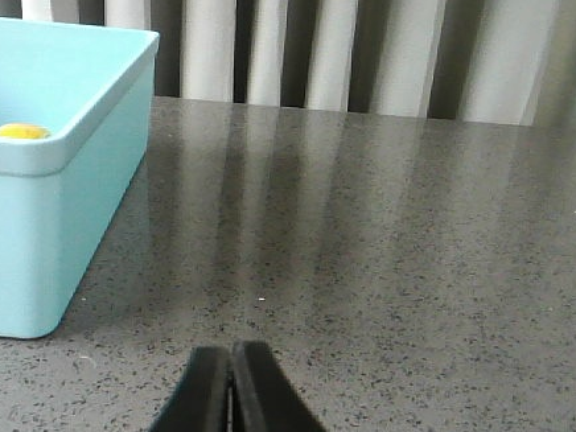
Q: Which is farther from the spot the photo was taken from, the spot at pixel column 50, row 430 or the spot at pixel column 463, row 218? Tell me briefly.
A: The farther one is the spot at pixel column 463, row 218.
Q: Compared with the spot at pixel column 267, row 321, is the spot at pixel column 505, row 218 farther from the camera?
A: yes
Q: What distance separates the spot at pixel column 50, row 430 from the spot at pixel column 431, row 110? A rough figure will do. Tell me briefly.
A: roughly 25 inches
Q: Which one's nearer, the spot at pixel column 271, row 330 or the spot at pixel column 431, row 110? Tell me briefly.
A: The spot at pixel column 271, row 330, by the look of it.
Q: Work out how far the spot at pixel column 494, row 356 is from the camera's viewpoint. A rough figure will do. Tell me briefly.
A: Its depth is about 13 inches.
Q: dist the spot at pixel column 494, row 356 to the spot at pixel column 505, row 218? A rough figure will do. Tell me briefly.
A: Roughly 8 inches.
